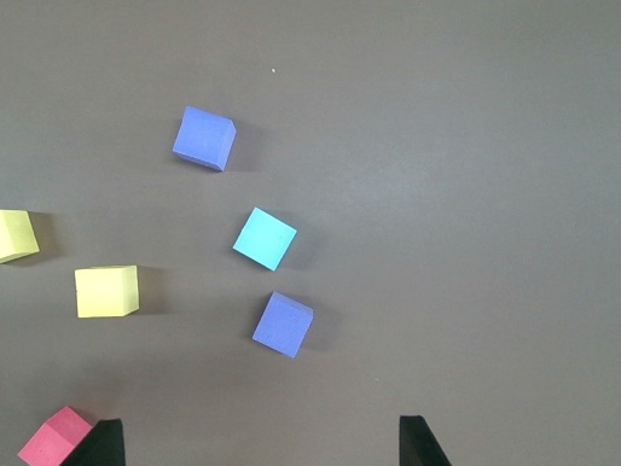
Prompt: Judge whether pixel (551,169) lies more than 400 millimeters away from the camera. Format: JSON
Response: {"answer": true}

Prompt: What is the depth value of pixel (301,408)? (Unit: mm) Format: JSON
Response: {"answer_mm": 648}

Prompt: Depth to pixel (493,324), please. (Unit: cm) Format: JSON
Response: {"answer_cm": 65.0}

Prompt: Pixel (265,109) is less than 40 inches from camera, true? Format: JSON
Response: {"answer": true}

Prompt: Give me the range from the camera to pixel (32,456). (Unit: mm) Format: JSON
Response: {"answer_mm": 576}

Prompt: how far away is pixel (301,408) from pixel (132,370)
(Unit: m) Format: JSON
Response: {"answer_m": 0.246}

